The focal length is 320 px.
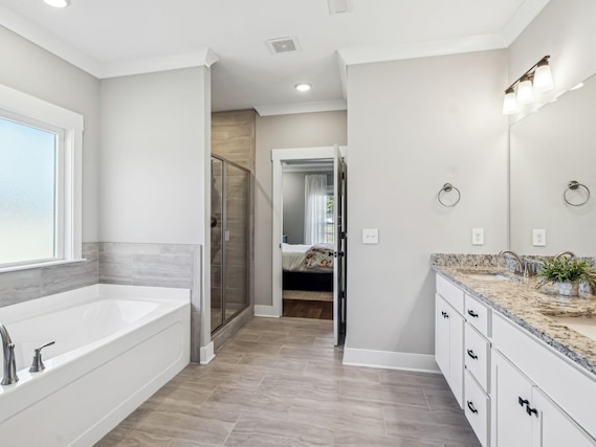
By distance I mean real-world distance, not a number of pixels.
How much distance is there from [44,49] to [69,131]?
0.62 meters

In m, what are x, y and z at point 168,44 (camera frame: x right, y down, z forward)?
(-1.07, -1.47, 2.62)

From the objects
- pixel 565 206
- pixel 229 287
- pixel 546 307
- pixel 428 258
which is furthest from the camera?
pixel 229 287

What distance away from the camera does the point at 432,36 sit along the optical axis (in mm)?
2569

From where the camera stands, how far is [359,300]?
2.82 m

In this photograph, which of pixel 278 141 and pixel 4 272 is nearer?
pixel 4 272

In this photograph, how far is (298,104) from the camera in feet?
13.2

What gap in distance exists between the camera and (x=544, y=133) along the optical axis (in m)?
2.15

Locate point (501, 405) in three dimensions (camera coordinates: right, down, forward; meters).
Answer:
(0.87, 0.78, 1.43)

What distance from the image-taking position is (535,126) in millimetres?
2242

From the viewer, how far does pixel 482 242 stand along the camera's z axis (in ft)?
8.60

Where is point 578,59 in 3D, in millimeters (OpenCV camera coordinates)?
(1514, -889, 1826)

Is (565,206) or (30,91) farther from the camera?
(30,91)

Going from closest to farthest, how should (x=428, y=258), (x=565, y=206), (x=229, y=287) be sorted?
(x=565, y=206) < (x=428, y=258) < (x=229, y=287)

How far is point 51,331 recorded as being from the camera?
91.9 inches

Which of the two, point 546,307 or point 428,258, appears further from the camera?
point 428,258

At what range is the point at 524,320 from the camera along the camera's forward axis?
122cm

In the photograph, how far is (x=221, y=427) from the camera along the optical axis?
193cm

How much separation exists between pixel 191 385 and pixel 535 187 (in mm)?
2801

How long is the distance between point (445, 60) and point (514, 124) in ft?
2.41

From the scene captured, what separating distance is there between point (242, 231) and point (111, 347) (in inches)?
87.0

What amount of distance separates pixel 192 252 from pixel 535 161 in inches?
105

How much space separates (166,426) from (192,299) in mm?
1053
